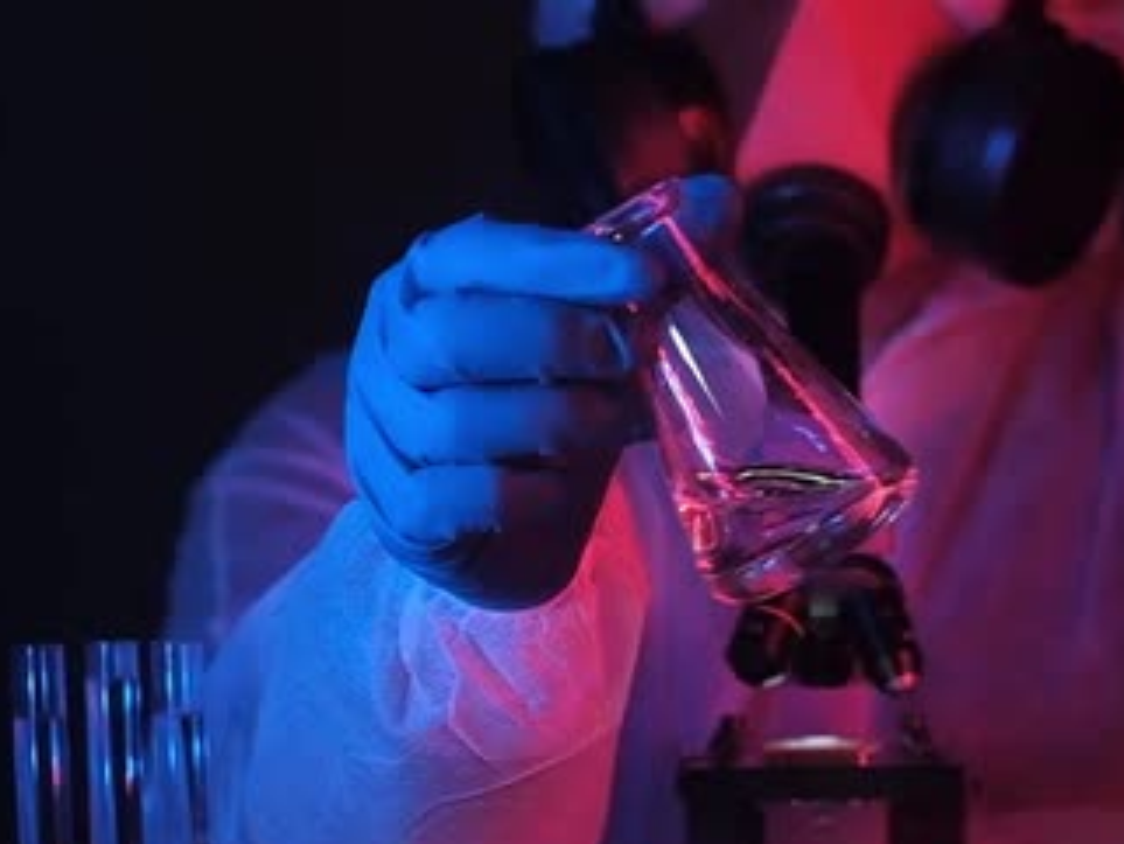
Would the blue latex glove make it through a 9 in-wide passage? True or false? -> True.
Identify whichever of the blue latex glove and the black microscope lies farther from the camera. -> The black microscope.
